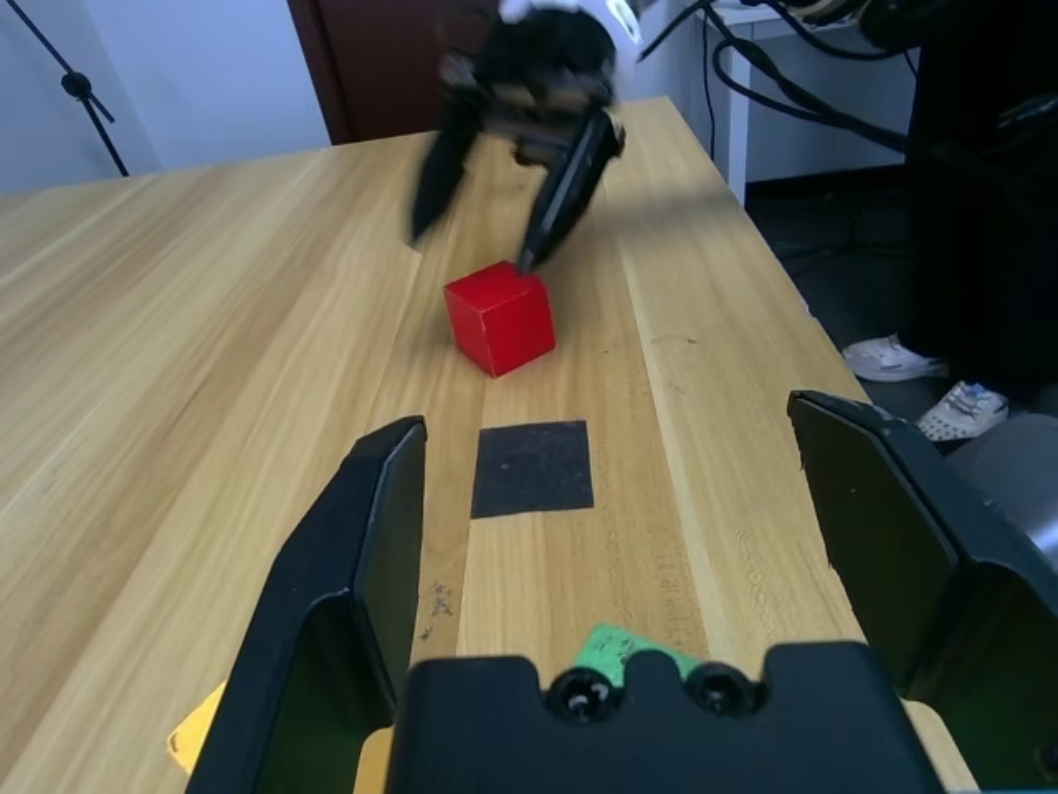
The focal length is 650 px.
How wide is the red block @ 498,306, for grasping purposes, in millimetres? Somewhere near 52mm.
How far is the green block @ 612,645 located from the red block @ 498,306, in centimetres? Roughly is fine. roughly 19cm
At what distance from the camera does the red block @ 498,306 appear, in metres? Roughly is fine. 0.31m or so.
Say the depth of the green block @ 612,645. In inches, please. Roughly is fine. It's roughly 6in from the lens.
